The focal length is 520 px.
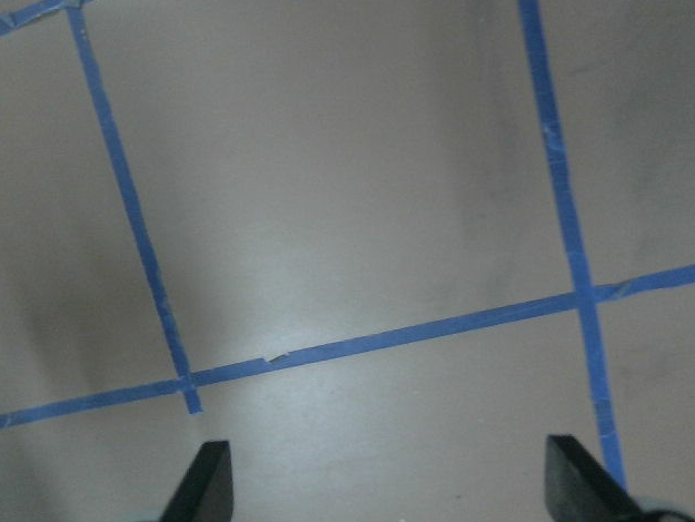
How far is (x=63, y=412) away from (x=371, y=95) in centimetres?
29.0

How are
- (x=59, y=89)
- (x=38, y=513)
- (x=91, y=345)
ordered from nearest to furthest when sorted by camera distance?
(x=59, y=89)
(x=91, y=345)
(x=38, y=513)

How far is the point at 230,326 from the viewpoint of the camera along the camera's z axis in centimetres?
32.2

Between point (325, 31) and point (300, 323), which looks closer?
point (325, 31)

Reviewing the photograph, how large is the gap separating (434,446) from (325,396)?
74mm

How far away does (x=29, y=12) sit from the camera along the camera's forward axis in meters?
0.30

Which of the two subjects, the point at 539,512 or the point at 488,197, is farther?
the point at 539,512

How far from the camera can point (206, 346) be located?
326 mm

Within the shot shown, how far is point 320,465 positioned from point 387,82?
237 mm

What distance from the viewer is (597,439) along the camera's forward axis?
30.4 centimetres

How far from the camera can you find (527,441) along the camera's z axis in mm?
310

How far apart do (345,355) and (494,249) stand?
0.11 metres

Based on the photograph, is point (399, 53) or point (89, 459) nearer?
point (399, 53)

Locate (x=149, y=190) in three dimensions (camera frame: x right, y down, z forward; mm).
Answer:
(-120, -42, 312)

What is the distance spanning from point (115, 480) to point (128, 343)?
0.333ft

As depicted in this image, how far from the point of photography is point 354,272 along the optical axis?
305mm

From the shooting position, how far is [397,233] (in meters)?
0.30

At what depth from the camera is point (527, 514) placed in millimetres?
319

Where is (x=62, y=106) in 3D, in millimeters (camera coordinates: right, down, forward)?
(-171, -93, 310)

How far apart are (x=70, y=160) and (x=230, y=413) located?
0.19m

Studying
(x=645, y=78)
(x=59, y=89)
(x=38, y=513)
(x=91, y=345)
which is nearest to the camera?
(x=645, y=78)

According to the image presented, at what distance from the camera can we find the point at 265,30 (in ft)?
0.94

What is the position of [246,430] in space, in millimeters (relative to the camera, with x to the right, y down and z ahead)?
(-65, 109, 333)
